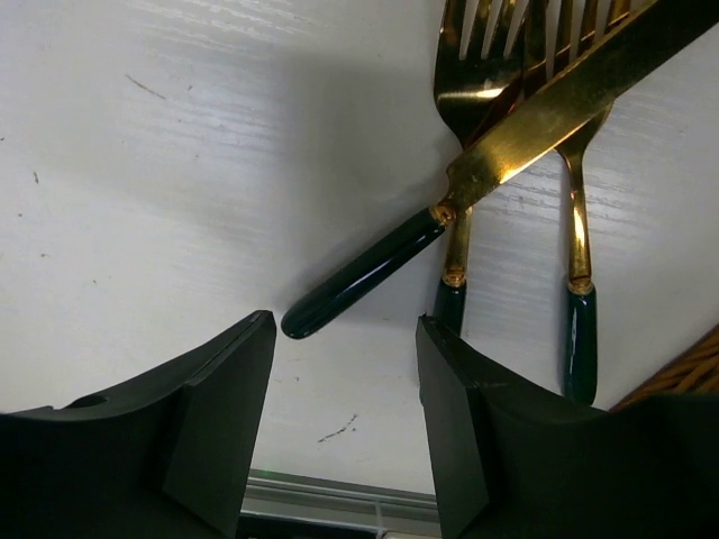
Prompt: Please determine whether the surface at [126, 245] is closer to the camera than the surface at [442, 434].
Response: No

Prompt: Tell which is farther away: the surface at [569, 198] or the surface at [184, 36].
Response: The surface at [569, 198]

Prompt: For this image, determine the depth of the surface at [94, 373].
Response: About 22.2 centimeters

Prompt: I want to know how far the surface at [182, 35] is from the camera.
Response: About 11.4 centimeters

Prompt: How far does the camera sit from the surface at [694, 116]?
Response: About 12.1 centimeters

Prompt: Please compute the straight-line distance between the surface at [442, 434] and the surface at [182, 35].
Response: About 12.0 centimeters

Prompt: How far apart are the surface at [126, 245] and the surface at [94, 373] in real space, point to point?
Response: About 9.7 centimeters

